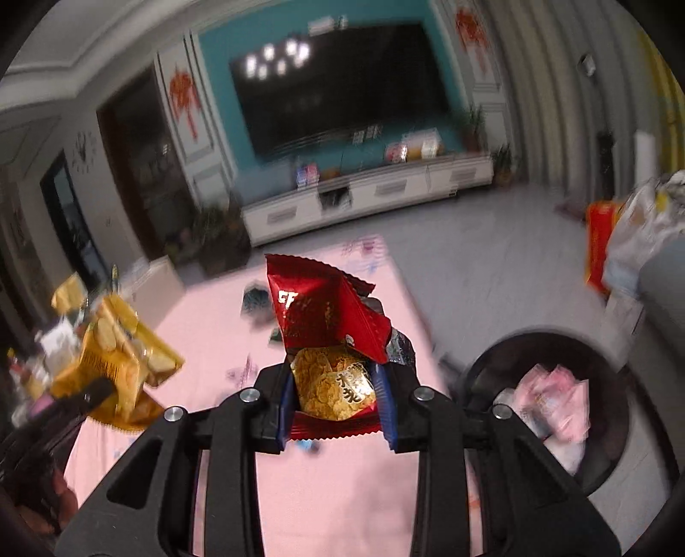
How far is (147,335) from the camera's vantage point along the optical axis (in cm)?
19.4

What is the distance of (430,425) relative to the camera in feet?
0.197

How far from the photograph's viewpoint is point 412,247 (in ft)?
4.713

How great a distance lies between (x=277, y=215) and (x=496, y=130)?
6.941 feet

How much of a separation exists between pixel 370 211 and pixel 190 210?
1.991 metres

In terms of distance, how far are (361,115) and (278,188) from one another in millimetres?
885

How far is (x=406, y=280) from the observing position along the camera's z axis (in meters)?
1.186

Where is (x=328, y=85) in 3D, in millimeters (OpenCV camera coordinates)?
(-86, -1497, 1653)

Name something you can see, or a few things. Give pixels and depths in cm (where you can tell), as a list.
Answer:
- black trash bin (599, 355)
- red snack packet (325, 317): 9.7 cm

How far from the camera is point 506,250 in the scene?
3.790ft

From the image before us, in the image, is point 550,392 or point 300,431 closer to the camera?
point 300,431

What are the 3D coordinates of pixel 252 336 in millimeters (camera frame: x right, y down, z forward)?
(-146, 100, 419)

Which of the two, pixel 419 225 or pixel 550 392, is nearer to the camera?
pixel 550 392

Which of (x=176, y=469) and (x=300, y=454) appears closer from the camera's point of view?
(x=176, y=469)

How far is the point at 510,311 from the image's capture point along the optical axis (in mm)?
823

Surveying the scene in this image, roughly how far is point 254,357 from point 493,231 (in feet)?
4.857

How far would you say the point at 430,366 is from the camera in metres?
0.283

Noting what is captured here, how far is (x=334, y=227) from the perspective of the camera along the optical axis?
2.029 meters
